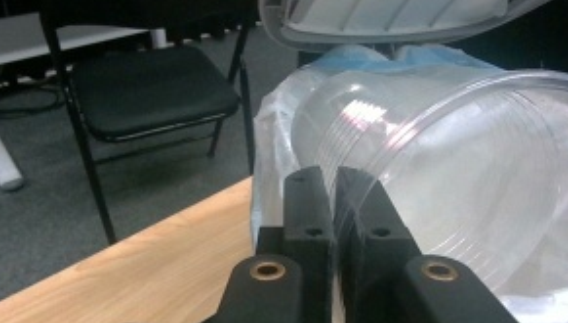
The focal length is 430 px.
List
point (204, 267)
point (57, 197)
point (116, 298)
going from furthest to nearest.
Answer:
point (57, 197) > point (204, 267) > point (116, 298)

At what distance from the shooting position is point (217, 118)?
1.06m

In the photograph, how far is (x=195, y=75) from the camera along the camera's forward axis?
3.748ft

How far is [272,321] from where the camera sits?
0.06m

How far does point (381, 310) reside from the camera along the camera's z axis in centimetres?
8.1

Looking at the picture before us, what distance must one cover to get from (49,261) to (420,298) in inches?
51.81

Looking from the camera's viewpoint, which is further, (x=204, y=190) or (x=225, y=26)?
(x=225, y=26)

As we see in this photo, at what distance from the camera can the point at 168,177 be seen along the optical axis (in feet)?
4.70

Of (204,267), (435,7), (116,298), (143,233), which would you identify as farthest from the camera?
(143,233)

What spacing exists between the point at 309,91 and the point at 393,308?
0.19 m

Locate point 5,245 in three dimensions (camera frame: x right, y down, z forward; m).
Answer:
(-0.798, 0.240, 1.199)

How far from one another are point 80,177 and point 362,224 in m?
1.54

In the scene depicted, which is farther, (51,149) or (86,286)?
(51,149)

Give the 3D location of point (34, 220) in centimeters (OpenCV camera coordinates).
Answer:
(-75.8, 17.9, 127.9)

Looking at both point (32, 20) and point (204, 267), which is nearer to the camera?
point (204, 267)

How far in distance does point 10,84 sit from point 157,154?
859mm

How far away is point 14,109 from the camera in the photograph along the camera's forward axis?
174.9cm

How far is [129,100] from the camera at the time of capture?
1.02 metres

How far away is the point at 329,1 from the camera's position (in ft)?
0.78

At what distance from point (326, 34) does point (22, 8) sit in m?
1.85

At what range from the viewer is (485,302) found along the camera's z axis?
63 millimetres

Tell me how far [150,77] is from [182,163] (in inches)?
17.31

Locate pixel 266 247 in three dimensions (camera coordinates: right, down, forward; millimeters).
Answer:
(-4, 18, 89)
